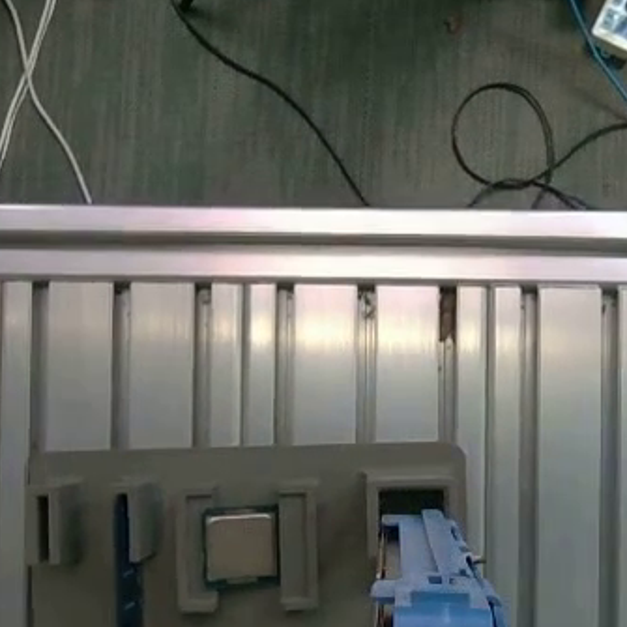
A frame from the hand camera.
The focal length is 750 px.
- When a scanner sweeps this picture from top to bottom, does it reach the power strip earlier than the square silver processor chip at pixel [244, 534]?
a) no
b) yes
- b
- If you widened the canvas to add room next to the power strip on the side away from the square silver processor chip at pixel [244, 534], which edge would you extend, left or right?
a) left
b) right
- b
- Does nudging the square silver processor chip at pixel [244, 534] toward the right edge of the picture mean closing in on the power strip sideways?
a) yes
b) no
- a
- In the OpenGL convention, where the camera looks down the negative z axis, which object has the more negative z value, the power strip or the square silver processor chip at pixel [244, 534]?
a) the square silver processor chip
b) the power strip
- b
